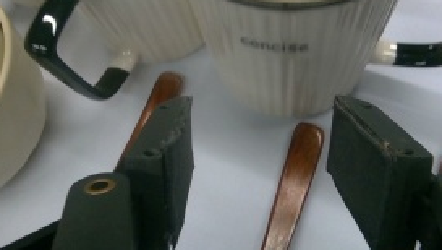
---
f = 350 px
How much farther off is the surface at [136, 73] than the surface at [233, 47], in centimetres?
8.0 cm.
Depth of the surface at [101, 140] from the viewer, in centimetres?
20.2 cm.
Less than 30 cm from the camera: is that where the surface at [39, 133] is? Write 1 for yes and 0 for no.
1
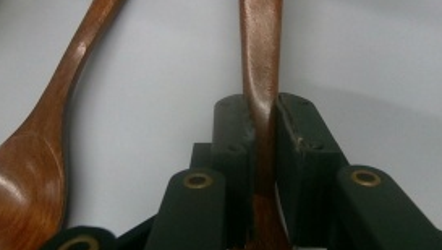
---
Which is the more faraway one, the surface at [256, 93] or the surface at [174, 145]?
The surface at [174, 145].
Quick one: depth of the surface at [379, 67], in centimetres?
11.6 cm.
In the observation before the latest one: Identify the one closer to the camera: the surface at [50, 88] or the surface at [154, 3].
The surface at [154, 3].
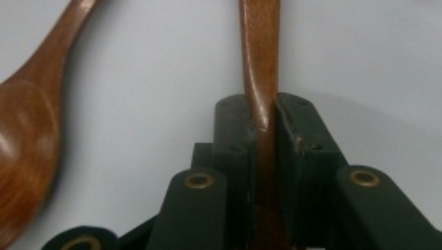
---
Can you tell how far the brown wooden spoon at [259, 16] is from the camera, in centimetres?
9.4 cm.
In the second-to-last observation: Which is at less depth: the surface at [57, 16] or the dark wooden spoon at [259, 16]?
The dark wooden spoon at [259, 16].
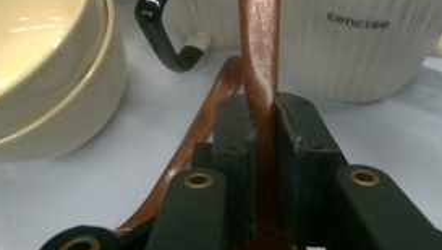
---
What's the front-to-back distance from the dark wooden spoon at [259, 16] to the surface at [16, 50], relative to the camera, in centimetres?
11.5 cm.
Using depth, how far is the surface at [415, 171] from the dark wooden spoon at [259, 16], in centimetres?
13.8 cm.
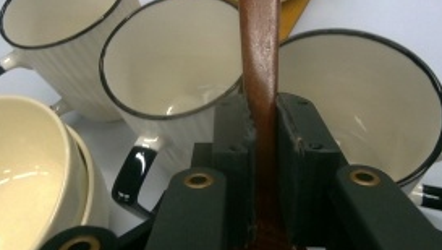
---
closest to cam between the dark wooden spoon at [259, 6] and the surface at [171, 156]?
The dark wooden spoon at [259, 6].
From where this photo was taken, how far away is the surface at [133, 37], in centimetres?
21.2 cm.
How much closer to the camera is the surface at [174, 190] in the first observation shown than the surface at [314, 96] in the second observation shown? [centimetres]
4.0 cm.
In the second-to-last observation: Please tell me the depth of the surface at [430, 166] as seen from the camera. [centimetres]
18.2 cm.
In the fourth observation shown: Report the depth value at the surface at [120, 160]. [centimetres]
21.1 cm.
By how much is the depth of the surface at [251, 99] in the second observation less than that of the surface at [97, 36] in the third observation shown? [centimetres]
2.7 cm.
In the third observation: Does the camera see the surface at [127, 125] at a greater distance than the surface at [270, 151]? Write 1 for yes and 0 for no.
1
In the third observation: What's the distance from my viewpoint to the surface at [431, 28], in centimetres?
11.1 cm.
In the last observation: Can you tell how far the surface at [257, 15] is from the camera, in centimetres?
9.3 cm.
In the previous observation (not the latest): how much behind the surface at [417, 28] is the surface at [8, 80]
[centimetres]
6.7 cm.
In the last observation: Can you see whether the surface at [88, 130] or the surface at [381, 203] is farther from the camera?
The surface at [88, 130].
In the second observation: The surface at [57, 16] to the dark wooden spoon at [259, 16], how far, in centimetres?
9.3 cm.
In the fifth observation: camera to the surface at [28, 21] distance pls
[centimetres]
24.8 cm.
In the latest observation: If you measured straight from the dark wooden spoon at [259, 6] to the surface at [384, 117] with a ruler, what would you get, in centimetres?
13.2 cm.
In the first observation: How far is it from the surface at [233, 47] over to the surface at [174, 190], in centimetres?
7.2 cm.
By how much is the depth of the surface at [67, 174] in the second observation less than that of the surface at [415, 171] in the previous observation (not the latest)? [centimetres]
5.8 cm.
